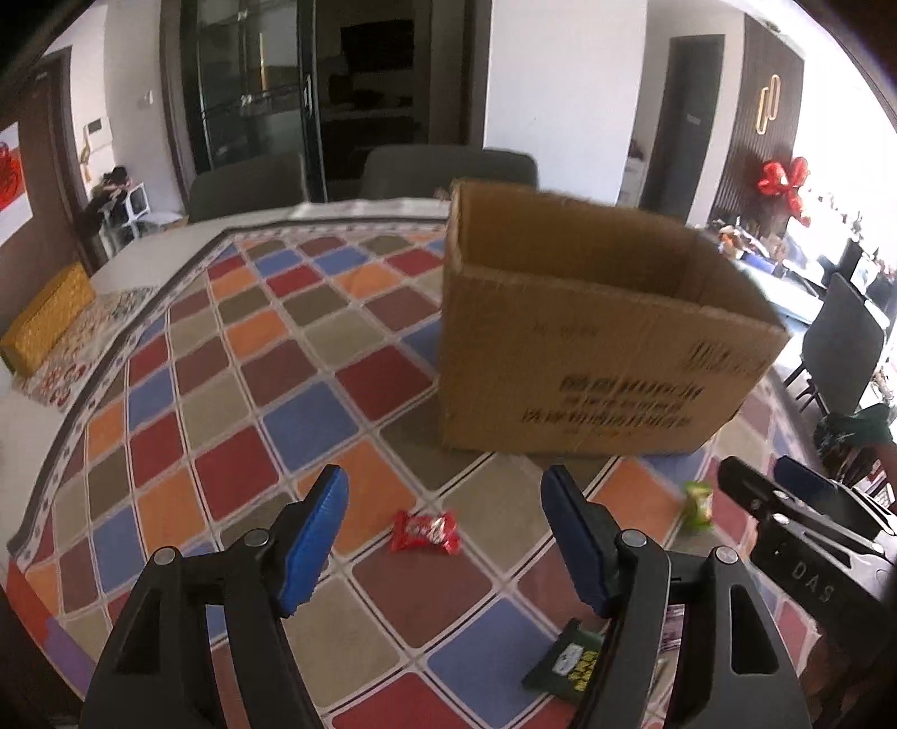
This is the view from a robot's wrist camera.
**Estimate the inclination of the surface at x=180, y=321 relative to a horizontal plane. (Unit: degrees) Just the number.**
0

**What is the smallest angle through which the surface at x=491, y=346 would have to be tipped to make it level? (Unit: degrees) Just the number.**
88

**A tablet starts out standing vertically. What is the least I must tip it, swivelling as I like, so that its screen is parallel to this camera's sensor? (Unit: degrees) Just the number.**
45

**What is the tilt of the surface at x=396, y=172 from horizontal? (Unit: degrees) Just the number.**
65

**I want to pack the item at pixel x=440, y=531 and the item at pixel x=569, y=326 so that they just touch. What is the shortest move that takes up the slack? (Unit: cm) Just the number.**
5

